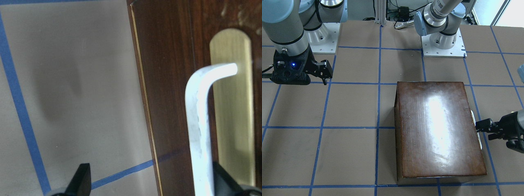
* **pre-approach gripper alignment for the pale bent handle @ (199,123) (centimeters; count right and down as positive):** [2.8, -4.8]
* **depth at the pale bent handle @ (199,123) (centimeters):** 11.3
